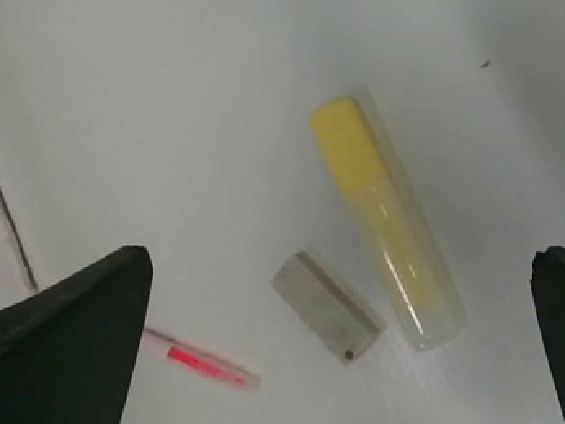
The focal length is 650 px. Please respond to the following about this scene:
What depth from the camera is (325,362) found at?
0.31 m

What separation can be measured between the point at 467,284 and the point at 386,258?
38 mm

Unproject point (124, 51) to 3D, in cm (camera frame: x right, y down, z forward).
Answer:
(-8.7, -8.9, 36.1)

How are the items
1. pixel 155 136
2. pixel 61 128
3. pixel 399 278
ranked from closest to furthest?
1. pixel 399 278
2. pixel 155 136
3. pixel 61 128

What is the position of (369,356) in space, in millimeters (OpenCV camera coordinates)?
(41, 67, 299)

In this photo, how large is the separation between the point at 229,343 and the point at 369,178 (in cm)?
11.8

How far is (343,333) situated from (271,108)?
11.4 centimetres

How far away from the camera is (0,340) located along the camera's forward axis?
9.6 centimetres

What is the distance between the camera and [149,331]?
0.36 m

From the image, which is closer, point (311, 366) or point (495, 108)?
point (495, 108)

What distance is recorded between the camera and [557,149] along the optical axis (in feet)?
0.83

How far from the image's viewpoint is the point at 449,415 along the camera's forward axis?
0.28m

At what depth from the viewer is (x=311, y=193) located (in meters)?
0.31

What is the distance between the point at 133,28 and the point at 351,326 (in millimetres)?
201

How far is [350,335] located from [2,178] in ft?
0.81

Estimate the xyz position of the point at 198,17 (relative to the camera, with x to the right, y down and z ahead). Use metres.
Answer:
(-0.044, -0.102, 0.336)

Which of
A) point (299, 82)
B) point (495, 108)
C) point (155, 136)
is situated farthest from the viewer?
point (155, 136)

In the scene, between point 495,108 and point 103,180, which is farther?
point 103,180

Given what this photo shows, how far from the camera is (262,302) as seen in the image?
12.87 inches

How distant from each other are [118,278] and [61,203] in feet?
0.91

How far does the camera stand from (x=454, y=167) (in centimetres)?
27.4

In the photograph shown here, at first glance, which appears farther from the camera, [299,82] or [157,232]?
[157,232]

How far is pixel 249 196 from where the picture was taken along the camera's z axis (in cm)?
32.7
